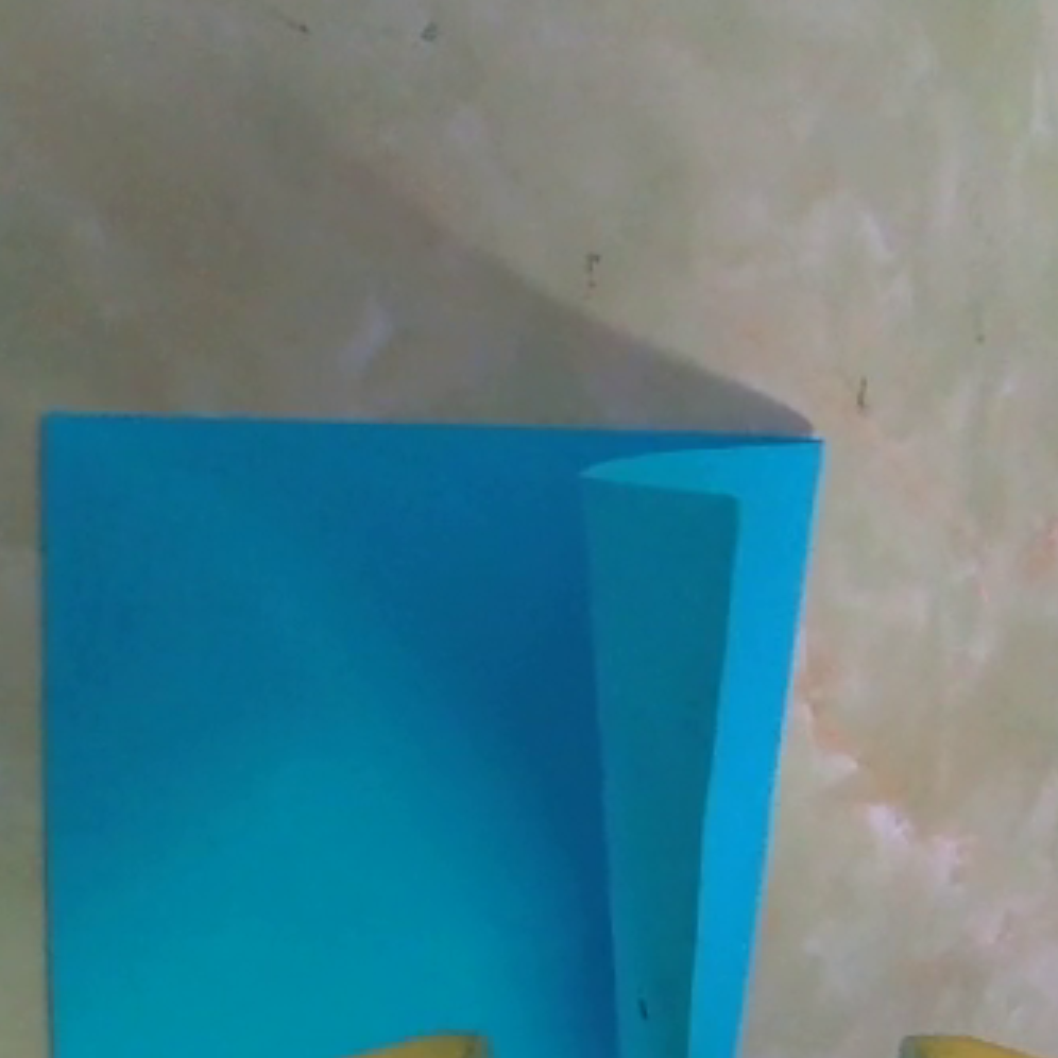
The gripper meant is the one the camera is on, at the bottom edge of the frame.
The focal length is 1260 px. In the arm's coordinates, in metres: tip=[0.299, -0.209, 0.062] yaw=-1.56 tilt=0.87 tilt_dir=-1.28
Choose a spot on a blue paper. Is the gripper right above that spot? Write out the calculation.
Blue paper: at (412, 715)
Going straight down, the gripper lands at: (357, 837)
Offset right in the image: about 0.006 m
Offset up in the image: about 0.011 m
Image right, in the arm's axes = (cos(yaw), sin(yaw)) = (cos(-1.56), sin(-1.56)) = (0.011, -1.000)
Image up, in the arm's axes = (-sin(yaw), cos(yaw)) = (1.000, 0.011)
Move = offset right * image right + offset up * image up = 0.006 * (0.011, -1.000) + 0.011 * (1.000, 0.011) = (0.011, -0.006) m
New position = tip + move = (0.299, -0.209) + (0.011, -0.006) = (0.310, -0.215) m
Length of the move = sqrt(0.011^2 + (-0.006)^2) = 0.013 m
Lined up (within 0.02 m)? 0.013 < 0.02, so yes
